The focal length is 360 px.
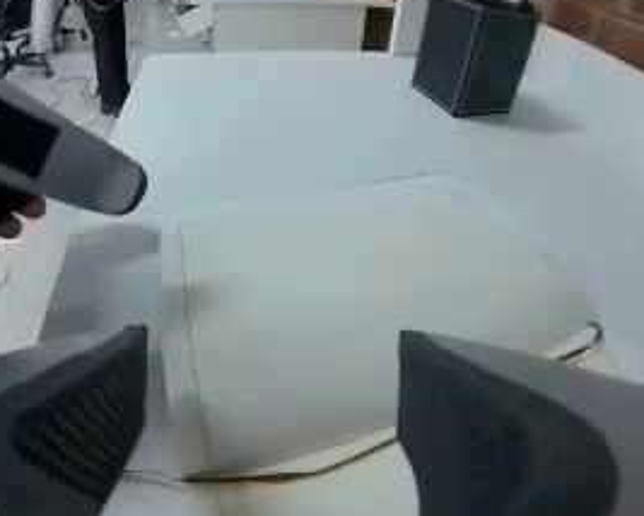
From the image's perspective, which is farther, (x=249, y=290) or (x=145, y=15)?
(x=145, y=15)

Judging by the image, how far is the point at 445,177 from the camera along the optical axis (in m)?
0.29

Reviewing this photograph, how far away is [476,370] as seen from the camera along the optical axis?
7.8 centimetres

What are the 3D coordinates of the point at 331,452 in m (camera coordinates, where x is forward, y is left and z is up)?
(0.143, -0.005, -0.076)

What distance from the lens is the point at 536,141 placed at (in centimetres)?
35.7

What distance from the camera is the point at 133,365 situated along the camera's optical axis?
88mm

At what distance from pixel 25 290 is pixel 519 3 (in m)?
1.45

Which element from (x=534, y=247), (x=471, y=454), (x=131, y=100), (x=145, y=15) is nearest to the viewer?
(x=471, y=454)

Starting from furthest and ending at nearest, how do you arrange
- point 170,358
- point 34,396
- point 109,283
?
point 109,283
point 170,358
point 34,396

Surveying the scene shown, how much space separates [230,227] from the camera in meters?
0.22

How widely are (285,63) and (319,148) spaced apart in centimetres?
21.0

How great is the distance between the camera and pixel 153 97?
0.33m

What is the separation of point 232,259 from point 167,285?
0.04m

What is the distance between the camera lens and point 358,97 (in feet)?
1.24

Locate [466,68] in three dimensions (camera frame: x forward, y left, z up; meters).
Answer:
(0.326, -0.151, 0.179)

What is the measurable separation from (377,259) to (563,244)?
146 mm

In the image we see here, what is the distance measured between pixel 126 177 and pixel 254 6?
98.6cm

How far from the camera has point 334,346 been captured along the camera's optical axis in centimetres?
17.9

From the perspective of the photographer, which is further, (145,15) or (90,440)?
(145,15)

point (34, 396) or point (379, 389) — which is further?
point (379, 389)

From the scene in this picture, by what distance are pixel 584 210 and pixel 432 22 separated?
0.803 feet

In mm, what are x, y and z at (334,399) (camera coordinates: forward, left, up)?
(159, -6, -60)

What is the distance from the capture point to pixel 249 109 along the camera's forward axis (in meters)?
0.33
